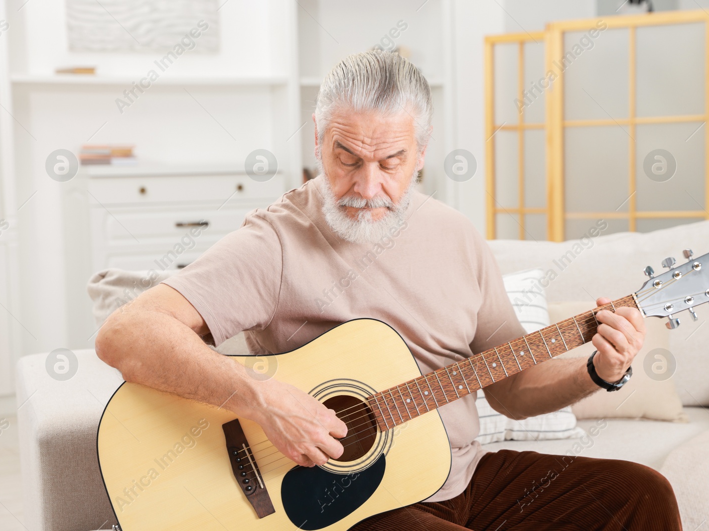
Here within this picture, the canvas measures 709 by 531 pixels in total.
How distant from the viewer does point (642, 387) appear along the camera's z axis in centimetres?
193

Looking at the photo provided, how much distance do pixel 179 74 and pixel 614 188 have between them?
8.96ft

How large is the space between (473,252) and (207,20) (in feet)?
10.7

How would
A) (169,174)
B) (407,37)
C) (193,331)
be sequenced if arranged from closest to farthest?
(193,331) → (169,174) → (407,37)

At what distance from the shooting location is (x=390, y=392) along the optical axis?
1284 millimetres

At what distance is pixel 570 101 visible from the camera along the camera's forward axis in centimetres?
424

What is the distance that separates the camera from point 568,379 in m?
1.38

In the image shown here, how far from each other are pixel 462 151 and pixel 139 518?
11.5 ft

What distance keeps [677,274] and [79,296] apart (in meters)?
3.51

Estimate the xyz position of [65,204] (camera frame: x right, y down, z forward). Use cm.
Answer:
(-165, -35, 400)

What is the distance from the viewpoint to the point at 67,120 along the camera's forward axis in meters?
3.99

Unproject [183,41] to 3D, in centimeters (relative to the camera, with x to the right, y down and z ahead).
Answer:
(-102, -134, 417)

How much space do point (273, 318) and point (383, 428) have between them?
1.00ft

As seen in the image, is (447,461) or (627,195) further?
(627,195)

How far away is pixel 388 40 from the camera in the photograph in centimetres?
448

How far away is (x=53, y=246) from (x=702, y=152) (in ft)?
12.5

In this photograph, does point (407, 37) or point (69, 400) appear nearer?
point (69, 400)

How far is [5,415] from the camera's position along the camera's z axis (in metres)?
3.75

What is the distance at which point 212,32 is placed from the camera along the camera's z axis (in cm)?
424

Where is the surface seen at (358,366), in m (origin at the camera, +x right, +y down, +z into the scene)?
(0.01, 0.19, 1.30)

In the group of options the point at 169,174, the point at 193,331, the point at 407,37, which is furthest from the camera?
the point at 407,37

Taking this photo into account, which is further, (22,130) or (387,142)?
(22,130)

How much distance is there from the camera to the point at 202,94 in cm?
424
